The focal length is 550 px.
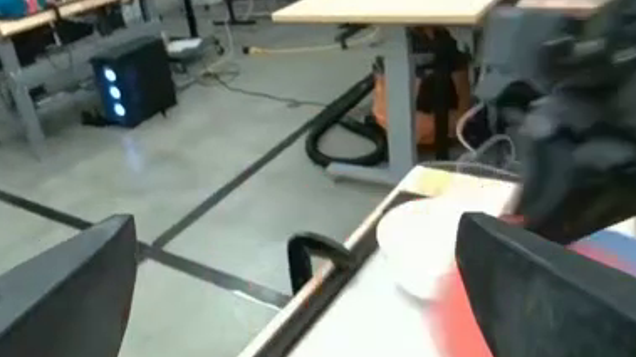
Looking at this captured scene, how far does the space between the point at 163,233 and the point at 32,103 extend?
1079 mm

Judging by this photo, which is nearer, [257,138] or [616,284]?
[616,284]

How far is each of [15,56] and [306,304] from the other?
2311 millimetres

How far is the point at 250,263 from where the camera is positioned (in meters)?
1.871

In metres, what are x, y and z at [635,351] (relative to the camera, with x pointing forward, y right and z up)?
(0.070, 0.037, -0.020)

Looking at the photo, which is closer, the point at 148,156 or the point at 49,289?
the point at 49,289

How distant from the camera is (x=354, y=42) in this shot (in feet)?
12.971

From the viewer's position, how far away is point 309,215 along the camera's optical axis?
2112mm

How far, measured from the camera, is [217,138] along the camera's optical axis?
2811mm

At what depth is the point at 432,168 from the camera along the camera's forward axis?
0.954 m

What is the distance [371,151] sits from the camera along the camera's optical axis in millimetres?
2429

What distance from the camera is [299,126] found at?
9.294ft

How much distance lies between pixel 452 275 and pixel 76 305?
572 mm

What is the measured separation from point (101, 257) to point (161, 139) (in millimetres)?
2901

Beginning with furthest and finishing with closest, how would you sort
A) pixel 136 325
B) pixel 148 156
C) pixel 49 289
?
pixel 148 156, pixel 136 325, pixel 49 289

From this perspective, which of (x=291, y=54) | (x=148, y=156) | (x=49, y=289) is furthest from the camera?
(x=291, y=54)

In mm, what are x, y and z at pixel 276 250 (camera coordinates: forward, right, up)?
(1930, -154, -252)

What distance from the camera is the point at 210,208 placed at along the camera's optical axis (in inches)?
86.94

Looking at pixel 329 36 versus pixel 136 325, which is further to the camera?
pixel 329 36

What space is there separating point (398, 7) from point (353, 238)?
3.634 ft

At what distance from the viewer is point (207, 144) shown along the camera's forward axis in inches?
108.67

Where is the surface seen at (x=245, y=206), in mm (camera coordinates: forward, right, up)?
(2201, -298, -114)

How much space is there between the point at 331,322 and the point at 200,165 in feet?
6.671
